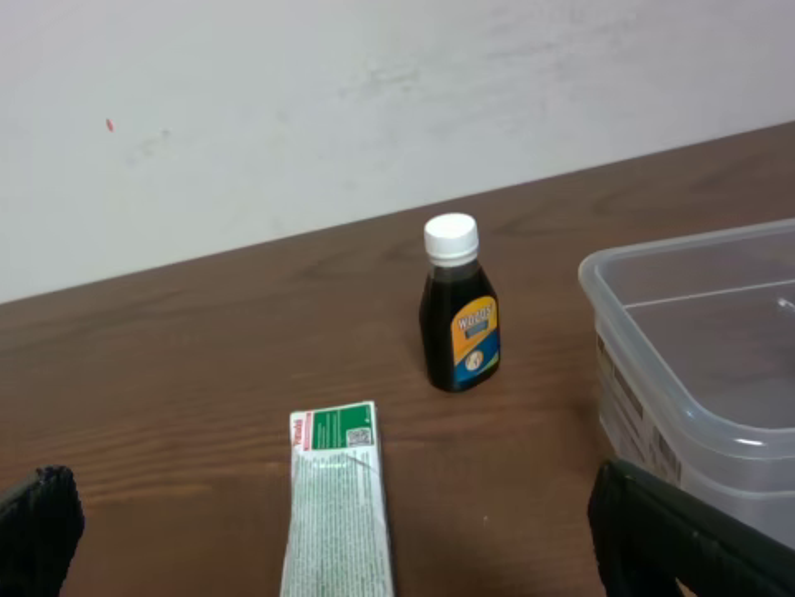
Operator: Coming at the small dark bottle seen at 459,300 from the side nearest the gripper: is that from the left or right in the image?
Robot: Left.
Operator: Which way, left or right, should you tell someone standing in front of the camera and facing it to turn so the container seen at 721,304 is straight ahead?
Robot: Left.
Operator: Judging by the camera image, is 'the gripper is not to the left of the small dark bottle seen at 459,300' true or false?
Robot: False.
